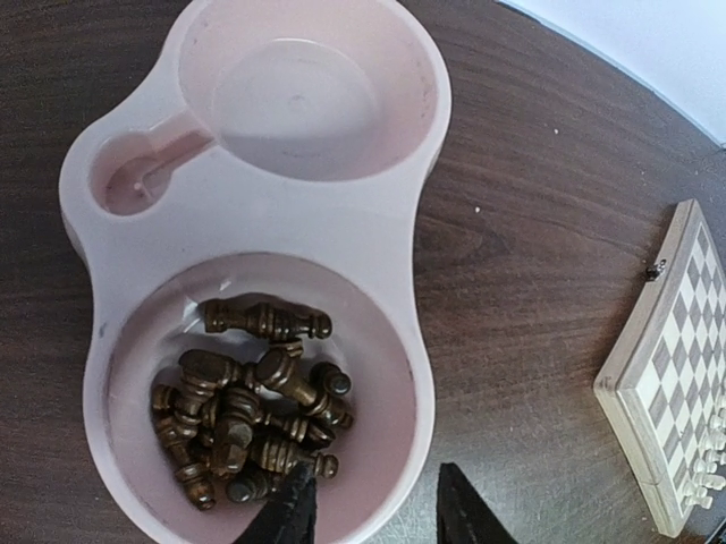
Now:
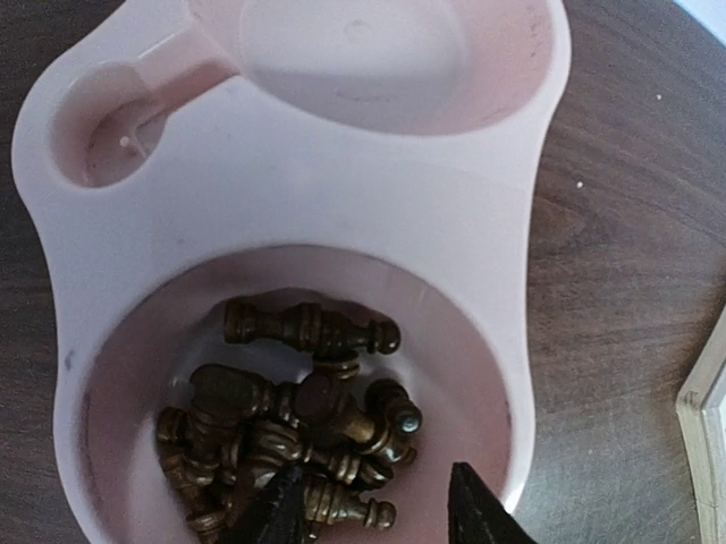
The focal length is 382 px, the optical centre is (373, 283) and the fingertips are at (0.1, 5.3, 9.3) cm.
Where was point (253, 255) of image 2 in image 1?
[228, 261]
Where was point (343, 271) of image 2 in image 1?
[287, 273]
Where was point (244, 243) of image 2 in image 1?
[222, 251]
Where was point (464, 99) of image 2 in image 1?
[374, 151]
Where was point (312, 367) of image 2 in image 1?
[268, 348]
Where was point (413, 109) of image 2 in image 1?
[337, 161]
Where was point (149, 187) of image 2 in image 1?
[159, 217]
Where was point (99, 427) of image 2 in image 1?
[114, 389]
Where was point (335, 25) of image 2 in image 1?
[280, 100]
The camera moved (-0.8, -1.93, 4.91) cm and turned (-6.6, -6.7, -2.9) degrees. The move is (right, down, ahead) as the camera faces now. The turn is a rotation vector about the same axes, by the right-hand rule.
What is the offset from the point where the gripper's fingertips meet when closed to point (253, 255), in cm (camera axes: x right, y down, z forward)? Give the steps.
Match in image 1: (228, 261)
Lens distortion: small
Corrected for the turn = (228, 261) rotated by (6.6, 6.7, 2.9) degrees = (278, 212)
Shift in y = 212 − 255 = -43 px
Pixels from centre = 212 − 283 = -71 px
Depth = (focal length × move down − pixels from centre × move ahead) ÷ shift = (382 × (-1.93) − (-71) × 4.91) ÷ (-43) = (-737.26 − (-348.61)) ÷ (-43) = -388.65 ÷ (-43) = 9.0 cm
Right of the camera = (x − centre x) × depth ÷ focal length = (253 − 373) × 9.0 ÷ 382 = -2.8 cm
Down from the camera = (y − centre y) × depth ÷ focal length = (255 − 283) × 9.0 ÷ 382 = -0.7 cm
From the fingertips = (right, down, depth) − fingertips = (-2.8, -0.7, 9.0) − (0.1, 5.3, 9.3) = (-2.9, -6.0, -0.3) cm
Between the fingers? no
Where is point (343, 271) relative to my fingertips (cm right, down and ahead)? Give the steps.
Match in image 1: (287, 273)
Lens distortion: small
Corrected for the turn = (287, 273) rotated by (6.6, 6.7, 2.9) degrees = (334, 226)
Shift in y = 226 − 271 = -45 px
Pixels from centre = 226 − 283 = -57 px
Depth = (focal length × move down − pixels from centre × move ahead) ÷ shift = (382 × (-1.93) − (-57) × 4.91) ÷ (-45) = (-737.26 − (-279.87)) ÷ (-45) = -457.39 ÷ (-45) = 10.2 cm
Right of the camera = (x − centre x) × depth ÷ focal length = (343 − 373) × 10.2 ÷ 382 = -0.8 cm
Down from the camera = (y − centre y) × depth ÷ focal length = (271 − 283) × 10.2 ÷ 382 = -0.3 cm
From the fingertips = (right, down, depth) − fingertips = (-0.8, -0.3, 10.2) − (0.1, 5.3, 9.3) = (-0.9, -5.6, 0.9) cm
Between the fingers? no
